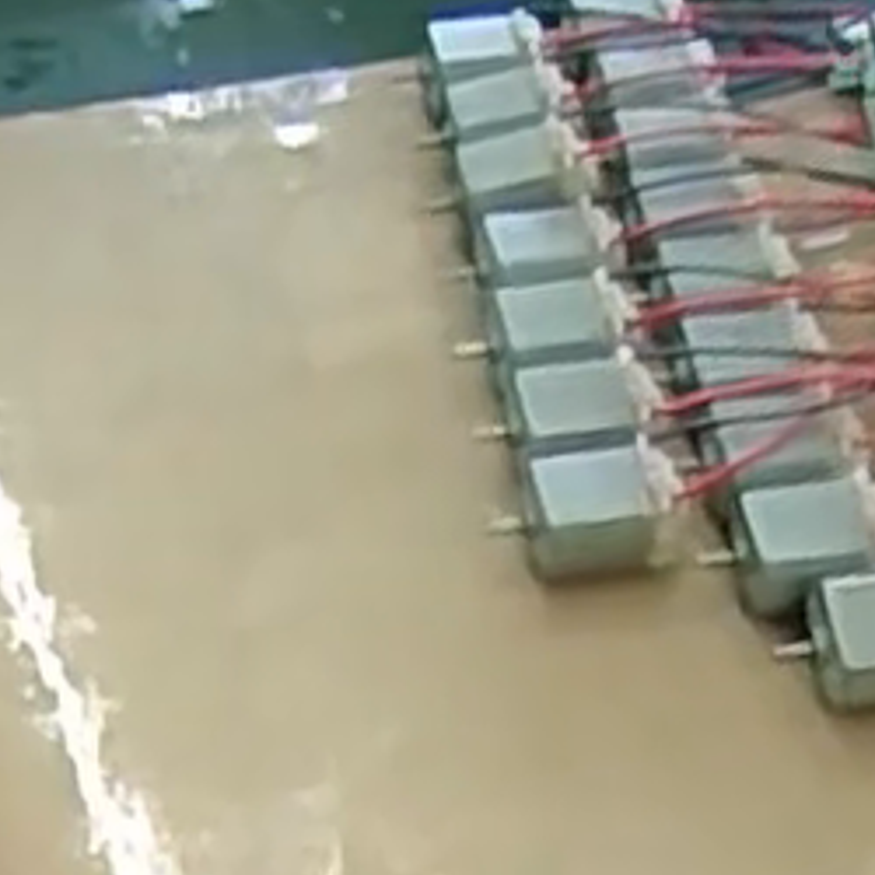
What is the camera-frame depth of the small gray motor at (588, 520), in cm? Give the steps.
Opposite edges: (518, 514), (676, 513)
Physical size across the line of sight ~ 2.5 cm
Size in the image = sqrt((676 - 518)**2 + (514 - 513)**2) = 158 px
Focal length ~ 2240 px
Distance from the camera = focal length * physical size / size in the image = 2240 * 2.5 / 158 = 35.4 cm
